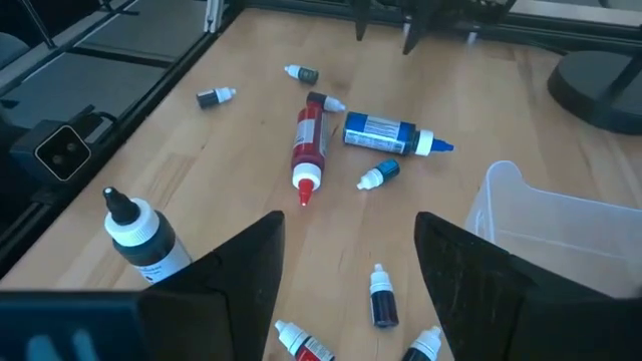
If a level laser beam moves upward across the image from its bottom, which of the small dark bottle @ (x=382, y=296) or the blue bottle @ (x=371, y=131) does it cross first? the small dark bottle
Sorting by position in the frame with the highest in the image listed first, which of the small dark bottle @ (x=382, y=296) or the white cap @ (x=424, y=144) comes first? the white cap
